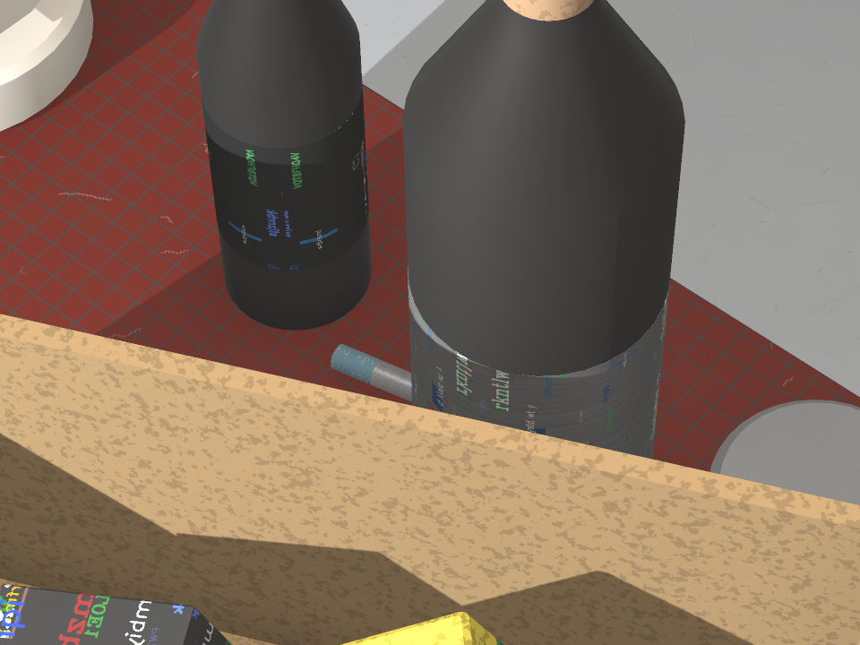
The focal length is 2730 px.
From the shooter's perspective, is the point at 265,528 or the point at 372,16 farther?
the point at 372,16

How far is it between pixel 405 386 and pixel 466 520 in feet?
0.566

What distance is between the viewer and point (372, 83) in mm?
2031

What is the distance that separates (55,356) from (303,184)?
0.164m

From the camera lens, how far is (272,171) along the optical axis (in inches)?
39.70

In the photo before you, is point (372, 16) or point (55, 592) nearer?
point (55, 592)

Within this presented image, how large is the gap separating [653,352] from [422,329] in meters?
0.078

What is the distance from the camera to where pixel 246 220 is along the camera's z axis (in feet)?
3.409

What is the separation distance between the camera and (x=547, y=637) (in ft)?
3.100

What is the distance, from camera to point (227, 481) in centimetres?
91.9

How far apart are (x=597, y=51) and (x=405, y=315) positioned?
305 mm

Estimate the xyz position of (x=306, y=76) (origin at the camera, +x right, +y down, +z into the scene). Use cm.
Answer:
(-4.4, -8.8, 97.4)

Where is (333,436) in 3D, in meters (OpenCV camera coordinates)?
(-0.031, 0.037, 0.877)

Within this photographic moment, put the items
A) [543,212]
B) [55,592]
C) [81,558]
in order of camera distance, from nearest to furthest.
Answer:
[543,212] < [55,592] < [81,558]

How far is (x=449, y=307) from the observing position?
0.878m

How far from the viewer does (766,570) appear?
2.856 feet

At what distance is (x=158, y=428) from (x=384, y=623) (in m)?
0.122

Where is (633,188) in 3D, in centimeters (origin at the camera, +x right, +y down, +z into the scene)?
(6.2, -4.1, 82.8)

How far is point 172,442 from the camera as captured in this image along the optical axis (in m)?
0.908

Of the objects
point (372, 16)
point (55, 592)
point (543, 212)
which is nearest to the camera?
point (543, 212)

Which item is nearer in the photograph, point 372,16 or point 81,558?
point 81,558

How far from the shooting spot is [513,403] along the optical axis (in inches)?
35.56

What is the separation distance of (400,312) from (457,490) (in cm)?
22.1
